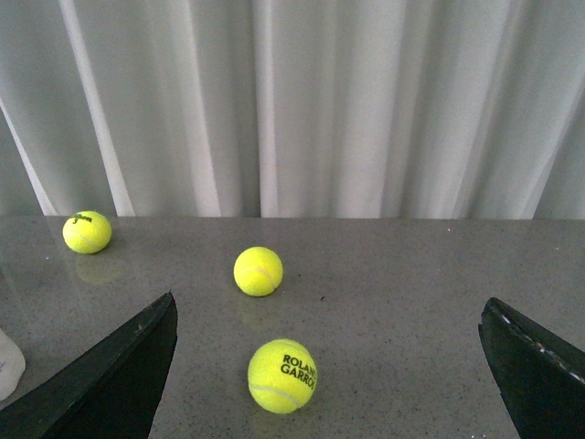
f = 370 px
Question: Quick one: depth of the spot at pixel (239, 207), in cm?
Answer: 73.2cm

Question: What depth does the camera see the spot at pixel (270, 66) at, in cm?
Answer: 55.4cm

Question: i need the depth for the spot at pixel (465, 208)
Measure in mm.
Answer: 736mm

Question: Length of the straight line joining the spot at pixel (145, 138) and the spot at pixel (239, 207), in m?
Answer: 0.214m

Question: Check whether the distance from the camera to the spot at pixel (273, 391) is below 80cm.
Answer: yes

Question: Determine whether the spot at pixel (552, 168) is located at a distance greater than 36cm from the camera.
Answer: yes

